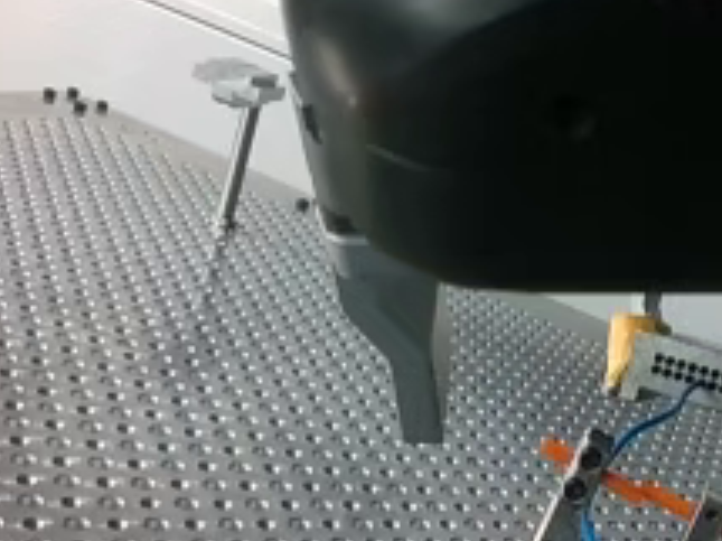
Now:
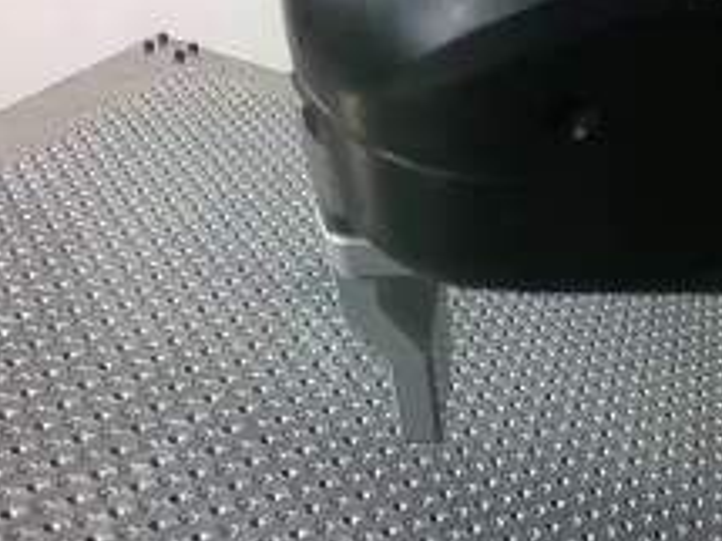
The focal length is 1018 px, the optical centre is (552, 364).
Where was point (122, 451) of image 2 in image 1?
out of view
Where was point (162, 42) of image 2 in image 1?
[71, 95]
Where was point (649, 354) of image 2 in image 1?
[503, 456]
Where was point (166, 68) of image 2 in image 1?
[55, 113]
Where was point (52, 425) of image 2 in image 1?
out of view
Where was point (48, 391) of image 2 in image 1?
out of view
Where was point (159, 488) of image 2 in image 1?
out of view
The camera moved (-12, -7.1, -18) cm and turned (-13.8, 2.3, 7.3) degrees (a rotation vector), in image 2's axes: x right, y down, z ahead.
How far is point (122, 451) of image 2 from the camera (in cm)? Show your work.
In image 1: out of view, so can't triangulate
Depth by eye ~ 51.2 cm
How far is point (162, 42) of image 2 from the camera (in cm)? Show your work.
In image 1: (71, 95)
Lens distortion: small
With the camera's turn undone = (71, 95) rotated by (13.8, -2.3, -7.3) degrees = (-79, -123)
Shift in x = -79 - 162 = -241 px
Pixels from centre = -79 - 552 = -631 px
Depth = (focal length * move right - pixels from centre * move ahead) / shift = (1018 * (-12) - (-631) * (-18)) / (-241) = (-12216 - 11358) / (-241) = -23574 / (-241) = 97.8 cm
